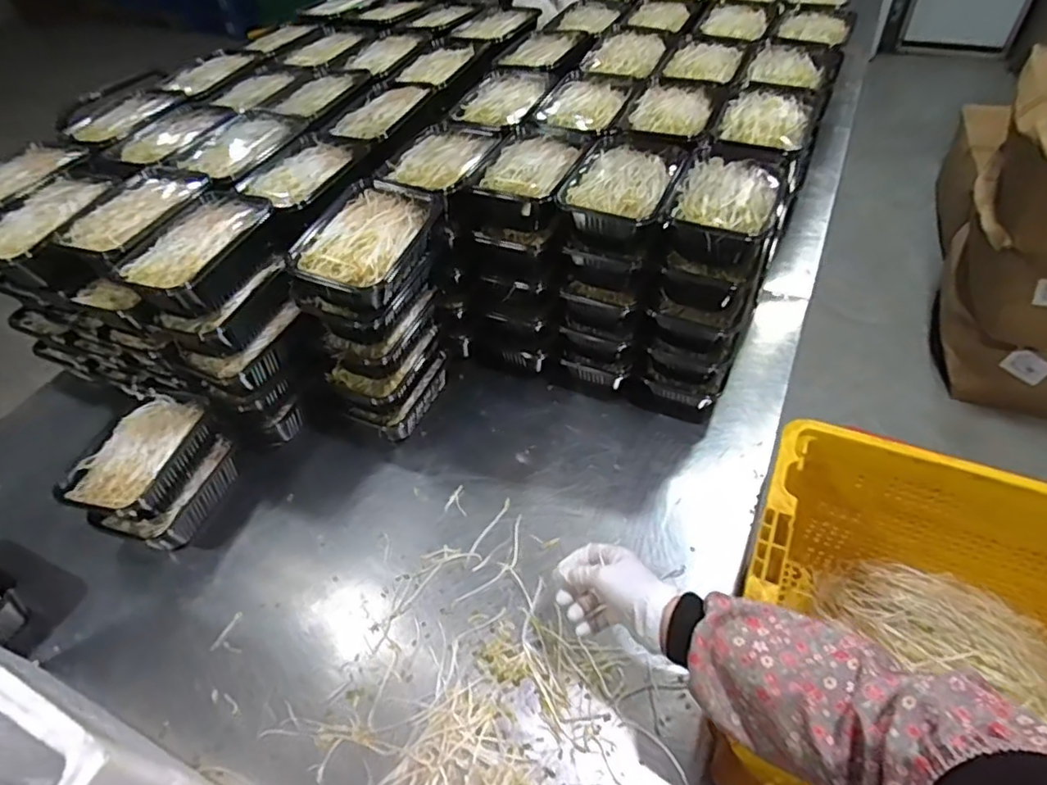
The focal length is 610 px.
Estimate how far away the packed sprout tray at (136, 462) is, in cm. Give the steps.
Edges: (198, 404), (97, 510)
Physical size ≈ 18.5 cm
Apparent size = √((198 - 97)² + (510 - 404)²) = 146 px
Depth = focal length · physical size / apparent size = 610 · 18.5 / 146 = 77.3 cm
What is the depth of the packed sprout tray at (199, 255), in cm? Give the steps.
Edges: (144, 298), (269, 204)
Physical size ≈ 19.1 cm
Apparent size = √((269 - 144)² + (298 - 204)²) = 156 px
Depth = focal length · physical size / apparent size = 610 · 19.1 / 156 = 74.7 cm
